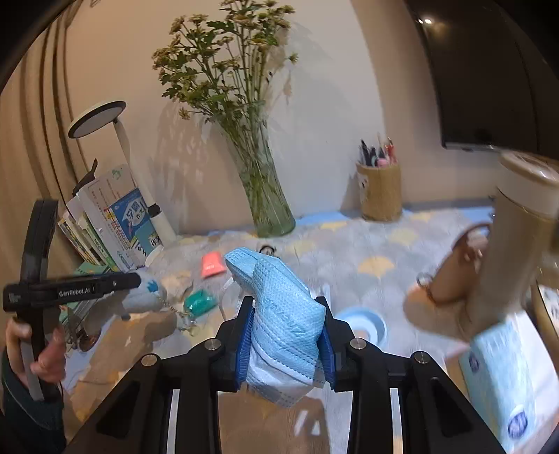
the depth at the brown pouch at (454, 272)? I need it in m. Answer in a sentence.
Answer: The distance from the camera to the brown pouch at (454, 272) is 0.188 metres.
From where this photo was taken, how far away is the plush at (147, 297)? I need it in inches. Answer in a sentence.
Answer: The plush at (147, 297) appears at a camera distance of 8.7 inches.
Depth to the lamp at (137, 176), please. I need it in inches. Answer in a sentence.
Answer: Relative to the camera, the lamp at (137, 176) sits at a depth of 18.1 inches.
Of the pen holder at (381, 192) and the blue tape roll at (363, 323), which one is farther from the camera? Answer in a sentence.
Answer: Of the blue tape roll at (363, 323) and the pen holder at (381, 192), the one farther from the camera is the pen holder.
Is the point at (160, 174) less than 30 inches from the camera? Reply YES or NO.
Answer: YES
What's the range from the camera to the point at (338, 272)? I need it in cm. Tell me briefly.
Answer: The point at (338, 272) is at a depth of 32.2 centimetres.
